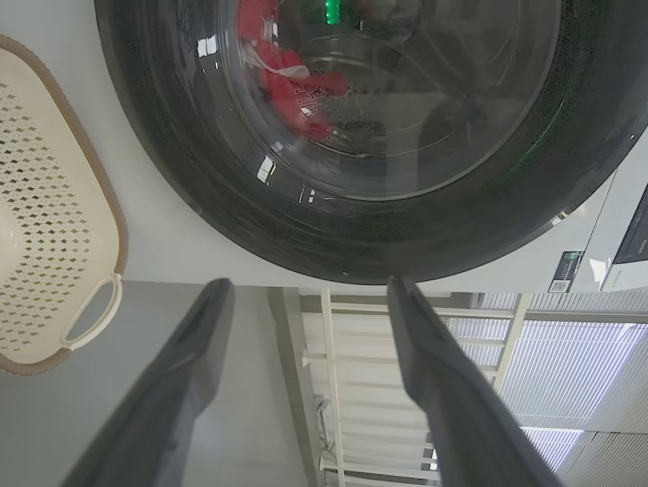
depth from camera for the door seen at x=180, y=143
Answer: Roughly 15.8 inches from the viewpoint.
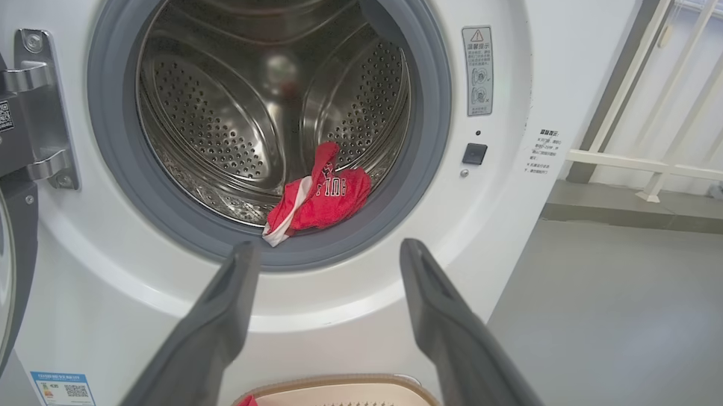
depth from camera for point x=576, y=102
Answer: Roughly 14.5 inches from the viewpoint.
